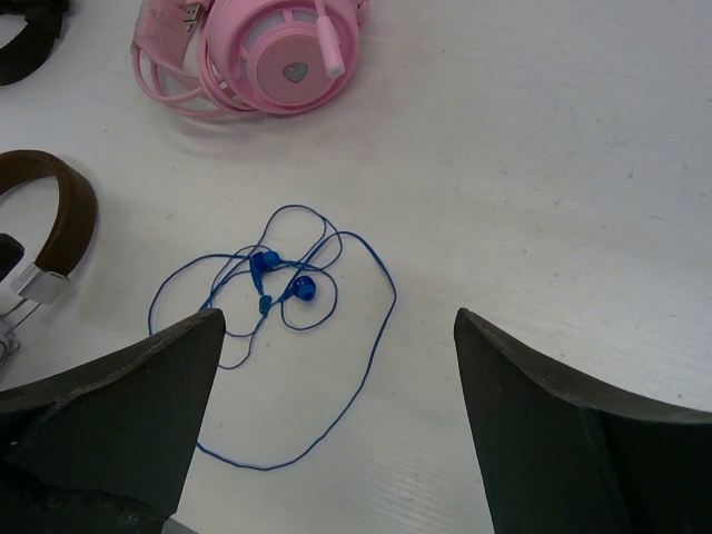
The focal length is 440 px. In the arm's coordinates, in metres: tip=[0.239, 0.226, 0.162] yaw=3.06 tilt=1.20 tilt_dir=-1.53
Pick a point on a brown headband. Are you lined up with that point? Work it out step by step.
Brown headband: pixel (62, 250)
Going straight down, the gripper lands at: (409, 362)
Gap right in the image ≈ -0.278 m
Gap up in the image ≈ 0.091 m
Image right, in the arm's axes = (cos(yaw), sin(yaw)) = (cos(3.06), sin(3.06)) = (-0.997, 0.082)
Image up, in the arm's axes = (-sin(yaw), cos(yaw)) = (-0.082, -0.997)
Move = gap right × image right + gap up × image up = -0.278 × (-0.997, 0.082) + 0.091 × (-0.082, -0.997) = (0.270, -0.114) m
Target = tip + move = (0.239, 0.226) + (0.270, -0.114) = (0.509, 0.112) m
Length of the move = √(0.270² + (-0.114)²) = 0.293 m
Lined up (within 0.02 m)? 0.293 ≥ 0.02, so no
